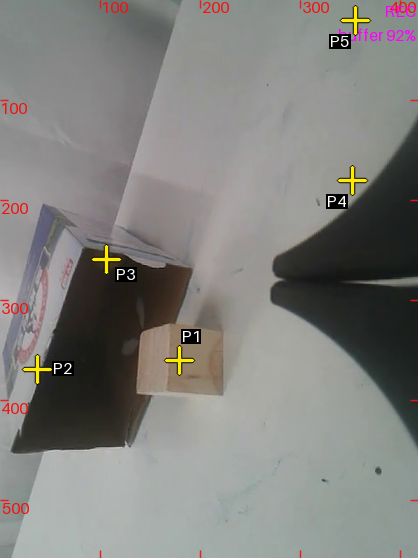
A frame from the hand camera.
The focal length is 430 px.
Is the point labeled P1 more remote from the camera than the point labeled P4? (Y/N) Y
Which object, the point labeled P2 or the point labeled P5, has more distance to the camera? the point labeled P2
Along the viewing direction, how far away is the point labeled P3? 429 millimeters
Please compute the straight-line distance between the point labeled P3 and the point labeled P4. 237 millimeters
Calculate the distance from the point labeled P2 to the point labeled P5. 433 millimeters
